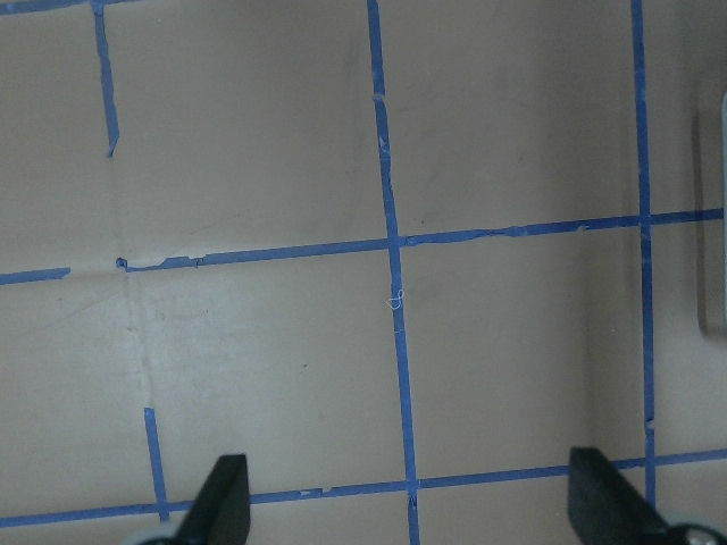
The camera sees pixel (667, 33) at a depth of 18.7 inches.
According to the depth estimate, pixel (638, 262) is 19.6 inches from the camera.
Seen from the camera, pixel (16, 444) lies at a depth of 19.9 inches.
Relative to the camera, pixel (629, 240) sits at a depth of 19.5 inches.
